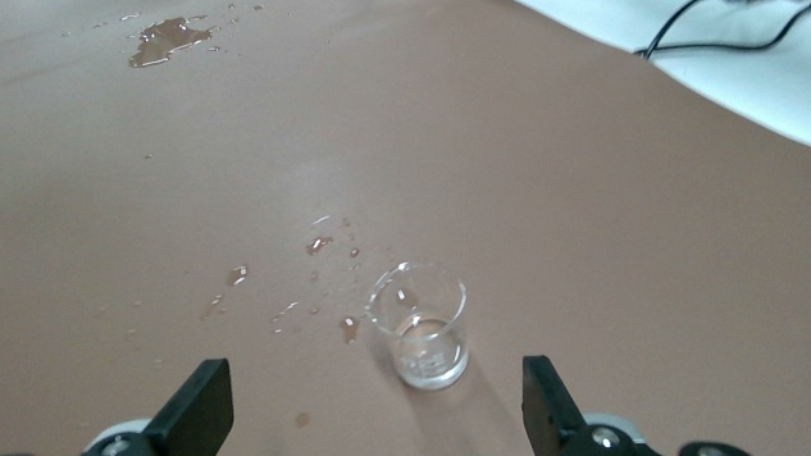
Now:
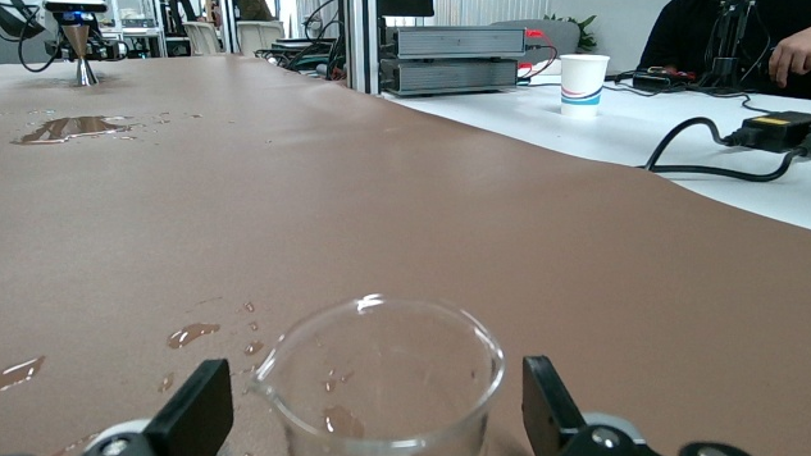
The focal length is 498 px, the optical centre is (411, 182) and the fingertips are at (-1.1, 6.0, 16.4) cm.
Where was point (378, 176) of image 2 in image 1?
[422, 82]
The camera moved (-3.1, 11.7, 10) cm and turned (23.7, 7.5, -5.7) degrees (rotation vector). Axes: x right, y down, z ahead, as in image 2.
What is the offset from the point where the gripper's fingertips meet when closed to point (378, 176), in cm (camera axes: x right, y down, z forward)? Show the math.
Same point in image 1: (422, 82)
Lens distortion: small
Corrected for the turn = (422, 82) rotated by (-23.7, -7.5, 5.7) degrees = (355, 289)
Disparity in y = 289 − 176 = 113 px
Pixels from centre = 289 − 182 = 107 px
Depth = (focal length × move down − pixels from centre × move ahead) ÷ disparity = (498 × 11.7 − 107 × 10) ÷ 113 = (5826.6 − 1070) ÷ 113 = 4756.6 ÷ 113 = 42.1 cm
Right of the camera = (x − centre x) × depth ÷ focal length = (378 − 411) × 42.1 ÷ 498 = -2.8 cm
Down from the camera = (y − centre y) × depth ÷ focal length = (176 − 182) × 42.1 ÷ 498 = -0.5 cm
From the fingertips = (right, down, depth) − fingertips = (-2.8, -0.5, 42.1) − (-1.1, 6.0, 16.4) = (-1.7, -6.5, 25.7) cm
Between the fingers? no
